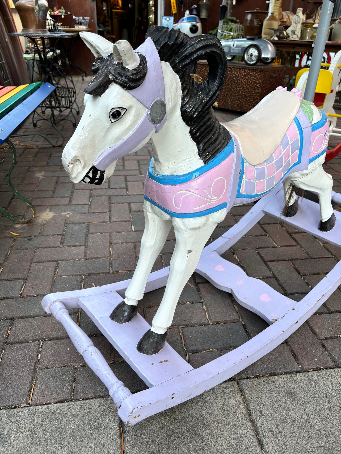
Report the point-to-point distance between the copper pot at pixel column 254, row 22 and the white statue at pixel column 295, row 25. 1.2 ft
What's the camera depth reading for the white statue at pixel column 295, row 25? 12.9 ft
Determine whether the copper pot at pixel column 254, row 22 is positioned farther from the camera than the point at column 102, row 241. yes
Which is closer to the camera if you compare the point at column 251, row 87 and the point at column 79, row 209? the point at column 79, row 209
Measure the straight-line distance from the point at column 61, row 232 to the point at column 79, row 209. 0.7 ft
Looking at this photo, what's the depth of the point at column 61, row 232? 6.8 ft
